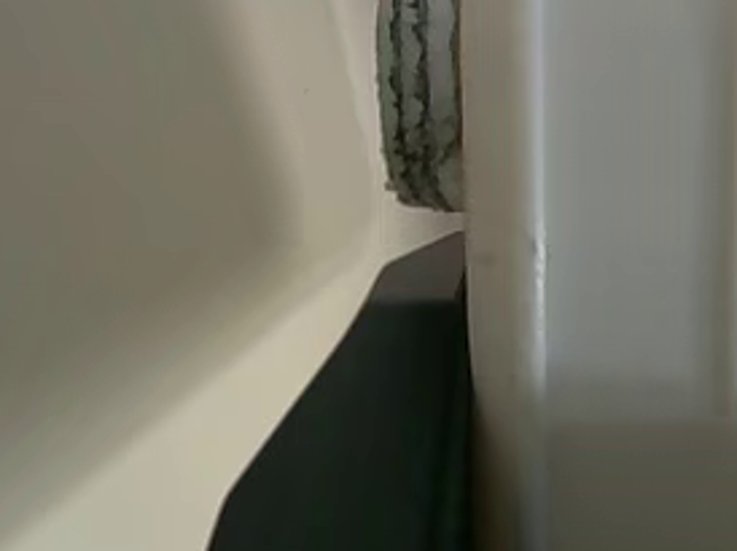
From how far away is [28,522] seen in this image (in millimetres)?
108

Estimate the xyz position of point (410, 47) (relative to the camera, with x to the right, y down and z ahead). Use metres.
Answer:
(0.003, -0.017, 0.078)

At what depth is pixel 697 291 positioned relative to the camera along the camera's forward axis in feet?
0.206

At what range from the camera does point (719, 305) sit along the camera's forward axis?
0.205 ft

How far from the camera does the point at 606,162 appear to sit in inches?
2.50

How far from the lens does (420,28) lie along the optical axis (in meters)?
0.078

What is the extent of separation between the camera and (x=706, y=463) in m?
0.063

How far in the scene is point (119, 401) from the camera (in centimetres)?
12.4

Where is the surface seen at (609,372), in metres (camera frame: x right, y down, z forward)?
(0.015, 0.006, 0.064)

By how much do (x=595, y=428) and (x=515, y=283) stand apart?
0.033ft

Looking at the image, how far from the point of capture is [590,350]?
0.064 meters

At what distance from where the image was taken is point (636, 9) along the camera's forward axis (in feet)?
0.208

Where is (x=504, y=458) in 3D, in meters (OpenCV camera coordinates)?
(0.008, 0.011, 0.066)
